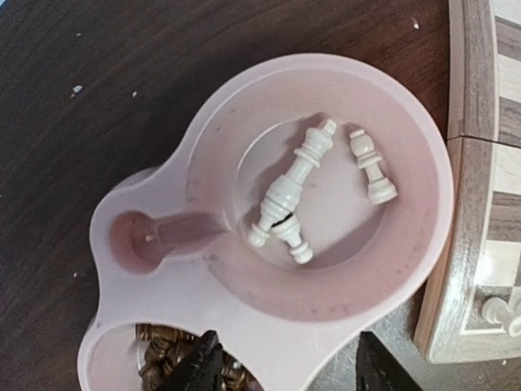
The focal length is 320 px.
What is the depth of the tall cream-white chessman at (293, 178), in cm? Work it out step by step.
Physical size ≈ 8.2 cm
Endpoints: (253, 246), (329, 118)
Apparent size = √((329 − 253)² + (246 − 118)²) = 149 px
Depth = focal length × physical size ÷ apparent size = 320 × 8.2 ÷ 149 = 17.6 cm
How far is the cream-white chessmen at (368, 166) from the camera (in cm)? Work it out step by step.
Physical size ≈ 4.2 cm
Endpoints: (352, 132), (385, 200)
Apparent size = √((385 − 352)² + (200 − 132)²) = 76 px
Depth = focal length × physical size ÷ apparent size = 320 × 4.2 ÷ 76 = 17.7 cm
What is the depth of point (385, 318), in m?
0.193
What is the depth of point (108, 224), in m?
0.149
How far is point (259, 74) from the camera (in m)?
0.146
